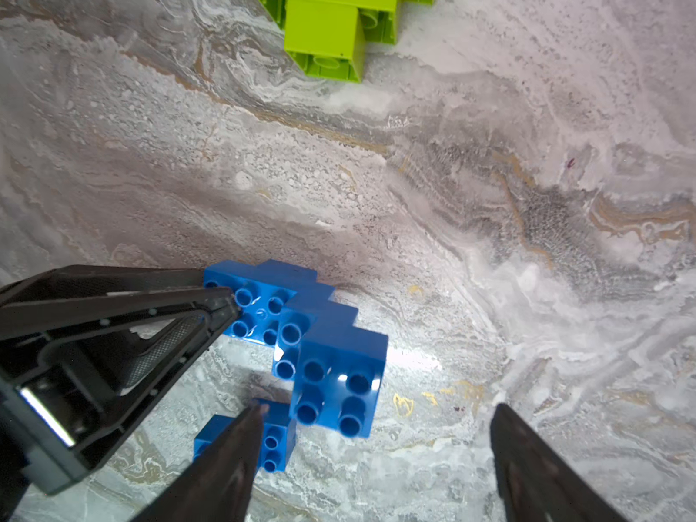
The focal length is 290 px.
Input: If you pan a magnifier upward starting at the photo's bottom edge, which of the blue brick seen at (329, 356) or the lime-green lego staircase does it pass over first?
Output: The blue brick
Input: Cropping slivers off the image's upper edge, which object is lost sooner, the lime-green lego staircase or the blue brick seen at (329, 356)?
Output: The lime-green lego staircase
